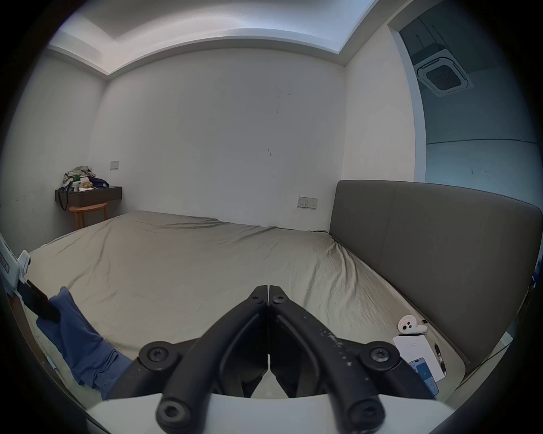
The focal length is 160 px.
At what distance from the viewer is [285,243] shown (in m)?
1.085

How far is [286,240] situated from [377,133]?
3.301ft

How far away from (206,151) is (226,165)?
232mm

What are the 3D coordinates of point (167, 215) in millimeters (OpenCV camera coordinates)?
(-998, -23, 1325)

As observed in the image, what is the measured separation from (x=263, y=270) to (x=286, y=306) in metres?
0.650

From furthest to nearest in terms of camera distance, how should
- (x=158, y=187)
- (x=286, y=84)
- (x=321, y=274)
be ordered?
(x=158, y=187) → (x=286, y=84) → (x=321, y=274)

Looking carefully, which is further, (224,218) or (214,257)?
(224,218)

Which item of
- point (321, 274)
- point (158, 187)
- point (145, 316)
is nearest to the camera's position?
point (145, 316)

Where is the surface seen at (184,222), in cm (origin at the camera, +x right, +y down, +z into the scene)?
(-70.6, 4.0, 118.6)

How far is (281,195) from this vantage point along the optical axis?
4.579ft

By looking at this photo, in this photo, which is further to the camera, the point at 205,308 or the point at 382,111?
the point at 382,111

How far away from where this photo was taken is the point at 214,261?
2.334 feet

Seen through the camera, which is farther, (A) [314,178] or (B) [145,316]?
(A) [314,178]

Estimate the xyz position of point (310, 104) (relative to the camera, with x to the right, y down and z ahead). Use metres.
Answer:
(0.363, -1.049, 1.227)

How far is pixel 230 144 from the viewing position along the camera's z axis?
1.280 metres

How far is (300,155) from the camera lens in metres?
1.328

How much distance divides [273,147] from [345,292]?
47.55 inches

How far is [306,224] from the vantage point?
1.461m

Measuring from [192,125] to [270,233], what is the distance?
4.004ft

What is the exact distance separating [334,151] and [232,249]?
1.213 m

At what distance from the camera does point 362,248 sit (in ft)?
2.899

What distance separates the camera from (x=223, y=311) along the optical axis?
41.8 centimetres

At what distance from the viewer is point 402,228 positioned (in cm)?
57.0
